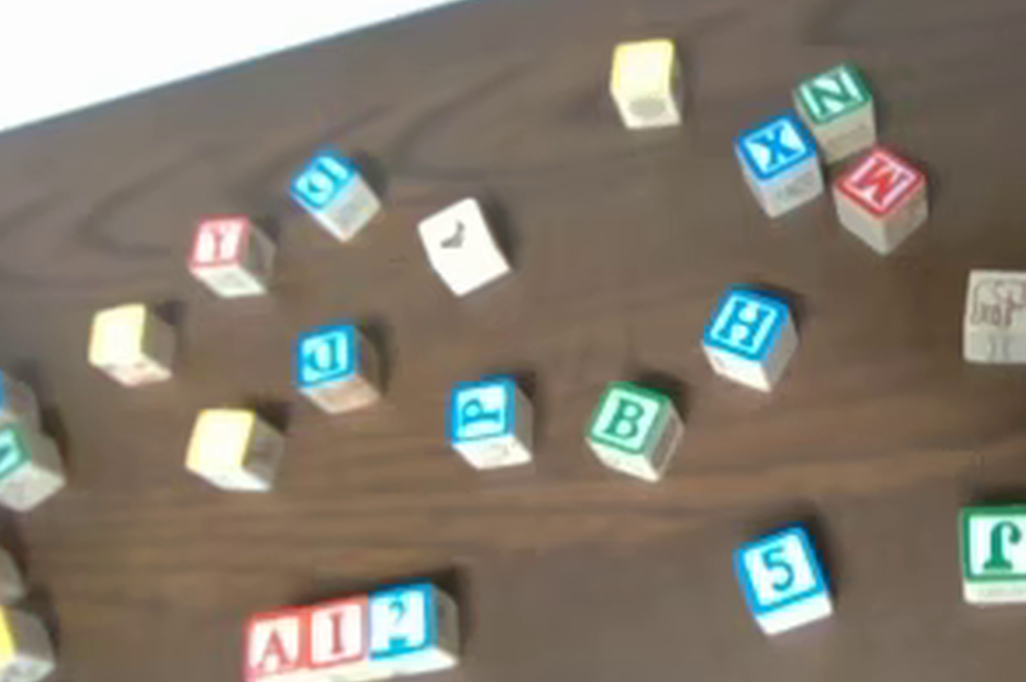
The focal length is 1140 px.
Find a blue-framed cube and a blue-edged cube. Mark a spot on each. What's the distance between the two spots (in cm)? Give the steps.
Blue-framed cube: pixel (775, 152), depth ≈ 52.9 cm
Blue-edged cube: pixel (754, 327), depth ≈ 49.6 cm
Difference across the image ≈ 8.6 cm
Depth difference = 52.9 − 49.6 = 3.3 cm
Total distance = √(difference across the image² + depth difference²) = √(8.6² + 3.3²) = 9.2 cm
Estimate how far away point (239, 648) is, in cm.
53.6
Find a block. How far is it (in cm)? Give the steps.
Position in the image: (775, 561)
Edge pixels: (767, 535), (797, 625)
Size in pixels = √((797 − 767)² + (625 − 535)²) = 95 px
Actual size ≈ 3.7 cm
Distance from the camera = focal length × actual size ÷ size in pixels = 1140 × 3.7 ÷ 95 = 44.4 cm
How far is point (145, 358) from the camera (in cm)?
59.5
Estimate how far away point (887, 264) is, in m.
0.525
